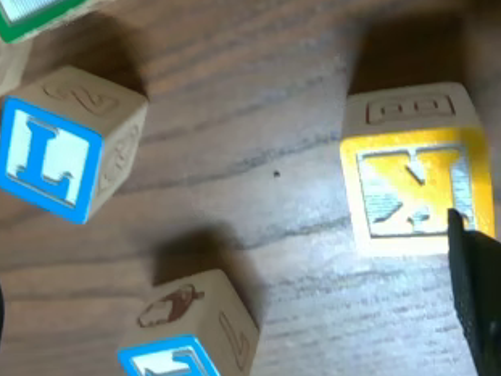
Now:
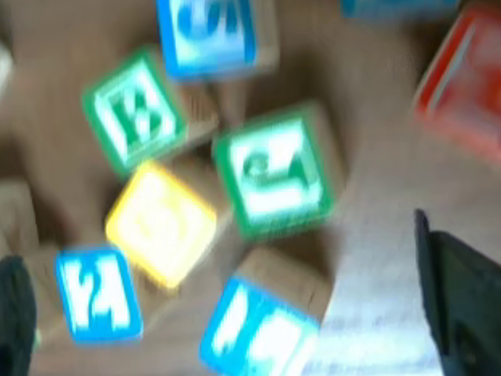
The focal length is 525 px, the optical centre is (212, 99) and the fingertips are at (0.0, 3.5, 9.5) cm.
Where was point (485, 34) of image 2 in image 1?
out of view
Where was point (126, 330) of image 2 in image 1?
out of view
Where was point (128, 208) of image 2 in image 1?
out of view
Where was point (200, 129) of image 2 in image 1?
out of view
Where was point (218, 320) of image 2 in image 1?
[5, 144]
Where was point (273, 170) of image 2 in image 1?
out of view
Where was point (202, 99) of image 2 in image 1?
out of view
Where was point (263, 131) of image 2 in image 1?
out of view
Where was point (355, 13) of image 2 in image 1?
out of view
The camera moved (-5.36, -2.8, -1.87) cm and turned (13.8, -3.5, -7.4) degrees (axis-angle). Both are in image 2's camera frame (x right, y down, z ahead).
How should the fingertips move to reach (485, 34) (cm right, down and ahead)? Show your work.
In image 1: out of view, so can't triangulate
Estimated depth ≈ 13.0 cm
Right of the camera = (x − centre x) × depth ÷ focal length = (485 − 212) × 13.0 ÷ 525 = 6.8 cm
Down from the camera = (y − centre y) × depth ÷ focal length = (34 − 99) × 13.0 ÷ 525 = -1.6 cm
From the fingertips = (right, down, depth) − fingertips = (6.8, -1.6, 13.0) − (0.0, 3.5, 9.5) = (6.8, -5.1, 3.5) cm
Would the fingertips close on that exact spot? no
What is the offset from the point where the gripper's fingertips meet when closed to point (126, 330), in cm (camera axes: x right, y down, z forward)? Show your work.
In image 1: out of view, so can't triangulate
Estimated depth ≈ 17.3 cm
Right of the camera = (x − centre x) × depth ÷ focal length = (126 − 212) × 17.3 ÷ 525 = -2.8 cm
Down from the camera = (y − centre y) × depth ÷ focal length = (330 − 99) × 17.3 ÷ 525 = 7.6 cm
From the fingertips = (right, down, depth) − fingertips = (-2.8, 7.6, 17.3) − (0.0, 3.5, 9.5) = (-2.8, 4.1, 7.8) cm
Would the fingertips close on that exact spot? no
